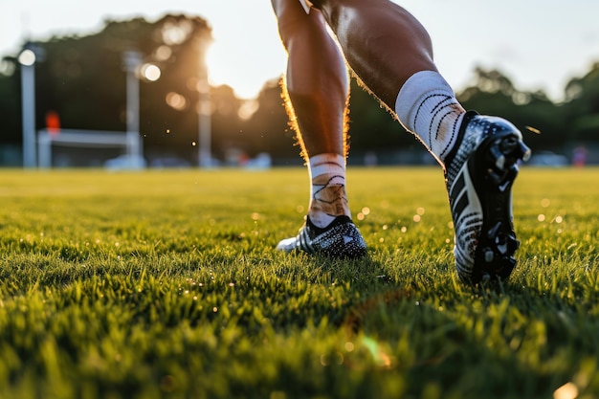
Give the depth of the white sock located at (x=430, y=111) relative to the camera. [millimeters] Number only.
1391

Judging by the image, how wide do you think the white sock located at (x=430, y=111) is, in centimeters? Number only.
9.8

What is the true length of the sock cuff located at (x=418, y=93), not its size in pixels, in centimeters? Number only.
9.8

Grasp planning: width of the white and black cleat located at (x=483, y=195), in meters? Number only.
0.094

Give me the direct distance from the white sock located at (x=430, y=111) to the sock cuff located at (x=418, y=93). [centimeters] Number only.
3.6

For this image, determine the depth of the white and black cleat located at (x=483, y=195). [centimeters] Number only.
129.0

